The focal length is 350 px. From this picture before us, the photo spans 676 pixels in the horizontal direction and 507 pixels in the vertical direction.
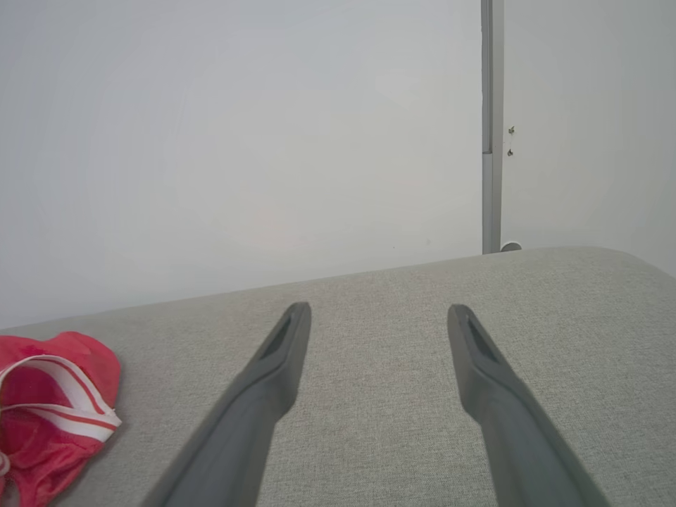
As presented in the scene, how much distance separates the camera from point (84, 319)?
51.5 cm

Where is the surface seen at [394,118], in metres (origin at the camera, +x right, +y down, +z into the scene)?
(0.090, -0.213, 0.544)

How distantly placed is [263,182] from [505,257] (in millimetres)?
393

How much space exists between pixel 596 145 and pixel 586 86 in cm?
11.2

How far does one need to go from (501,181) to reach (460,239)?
150 millimetres

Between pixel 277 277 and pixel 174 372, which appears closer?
pixel 174 372

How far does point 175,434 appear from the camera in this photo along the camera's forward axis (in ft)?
0.912

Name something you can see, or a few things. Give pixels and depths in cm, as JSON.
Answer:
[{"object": "garment", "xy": [15, 408], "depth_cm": 27.2}]

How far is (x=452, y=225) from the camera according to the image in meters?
0.613

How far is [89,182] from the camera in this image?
593mm

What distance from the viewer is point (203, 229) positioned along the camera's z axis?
0.626m

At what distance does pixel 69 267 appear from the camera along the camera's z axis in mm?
658

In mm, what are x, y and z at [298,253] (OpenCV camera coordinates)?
(-68, 1, 642)

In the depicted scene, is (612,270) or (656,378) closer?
(656,378)

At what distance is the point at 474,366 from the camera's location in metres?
0.080

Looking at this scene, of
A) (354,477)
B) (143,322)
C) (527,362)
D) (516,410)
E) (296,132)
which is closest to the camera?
(516,410)

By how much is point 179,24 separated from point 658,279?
26.92 inches

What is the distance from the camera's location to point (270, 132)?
0.557 meters
